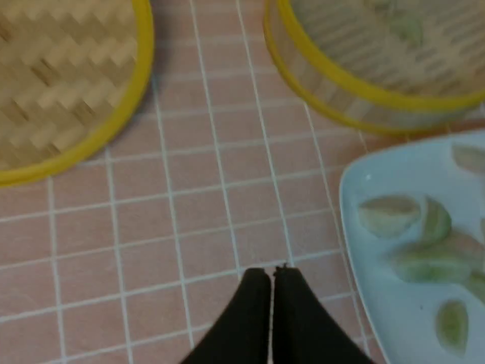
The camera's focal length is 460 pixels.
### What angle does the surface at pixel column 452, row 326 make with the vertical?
86 degrees.

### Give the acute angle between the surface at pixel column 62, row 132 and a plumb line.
81 degrees.

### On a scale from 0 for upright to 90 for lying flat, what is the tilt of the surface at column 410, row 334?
88 degrees.

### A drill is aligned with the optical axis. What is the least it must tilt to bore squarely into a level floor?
20 degrees.

